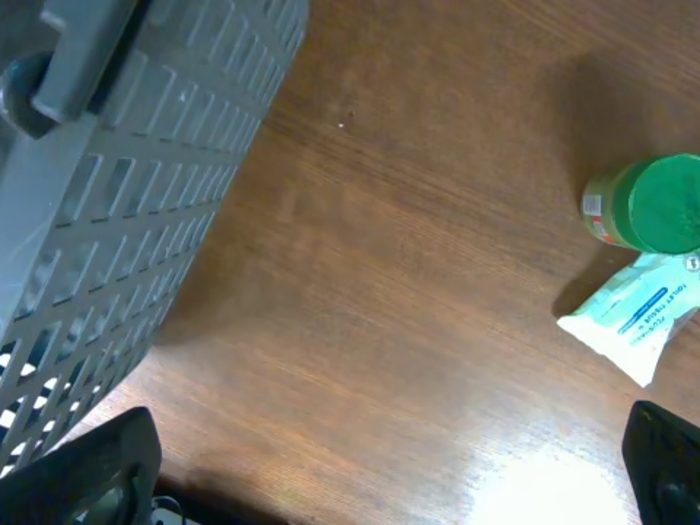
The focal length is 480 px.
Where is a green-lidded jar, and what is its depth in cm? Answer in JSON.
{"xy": [658, 204], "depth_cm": 30.4}
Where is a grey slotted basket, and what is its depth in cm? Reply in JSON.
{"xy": [110, 190], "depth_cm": 18.3}
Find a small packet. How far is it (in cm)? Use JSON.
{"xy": [648, 299], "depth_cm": 35.8}
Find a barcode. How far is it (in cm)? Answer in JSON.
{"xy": [592, 199], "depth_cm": 36.0}
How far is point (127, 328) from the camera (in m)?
0.301
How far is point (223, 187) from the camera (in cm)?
36.1
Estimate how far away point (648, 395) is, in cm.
40.4
